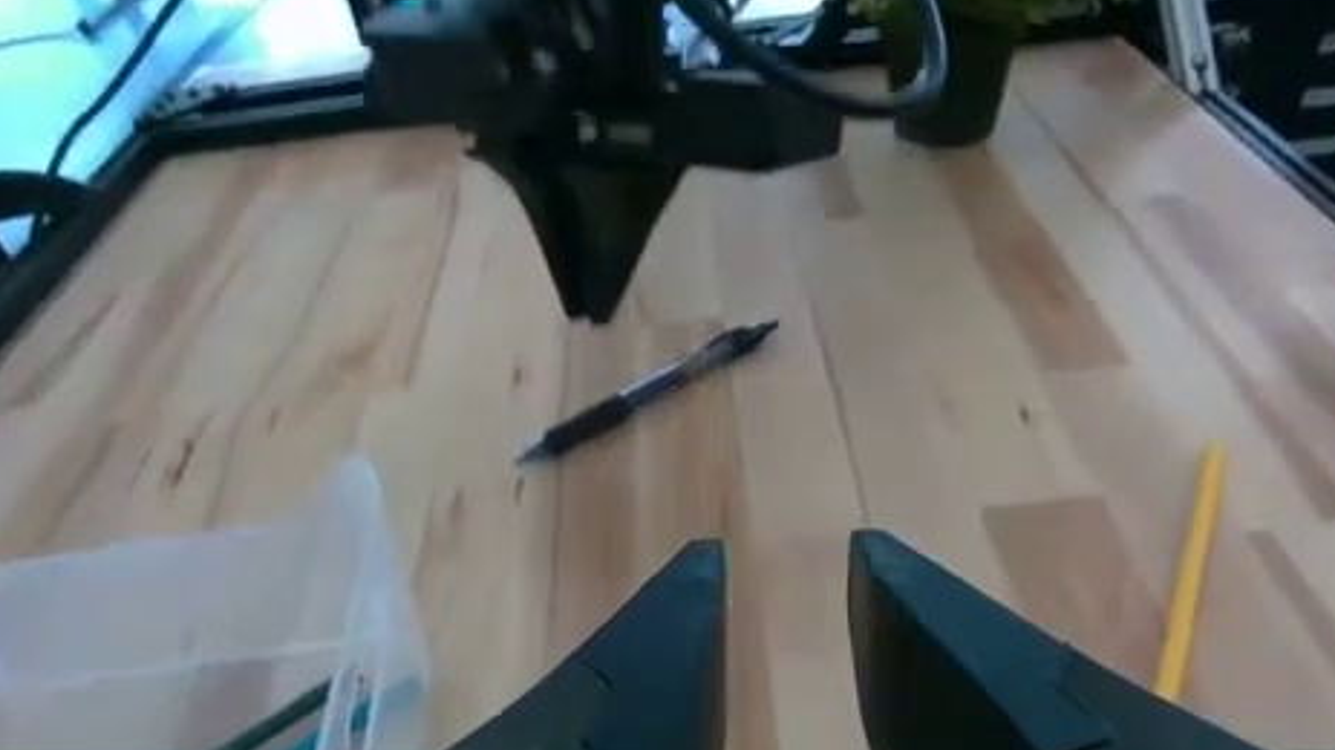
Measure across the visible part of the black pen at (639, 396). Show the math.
True size ≈ 14.3 cm
Opposite edges: (520, 463), (778, 320)
Apparent size = √((778 - 520)² + (463 - 320)²) = 295 px
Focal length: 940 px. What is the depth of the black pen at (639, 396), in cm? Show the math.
Depth = focal length × true size / apparent size = 940 × 14.3 / 295 = 45.6 cm
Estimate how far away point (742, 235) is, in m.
0.53
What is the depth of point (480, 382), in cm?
45.3
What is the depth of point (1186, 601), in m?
0.31
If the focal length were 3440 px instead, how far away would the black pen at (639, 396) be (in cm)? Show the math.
Depth = focal length × true size / apparent size = 3440 × 14.3 / 295 = 166.8 cm
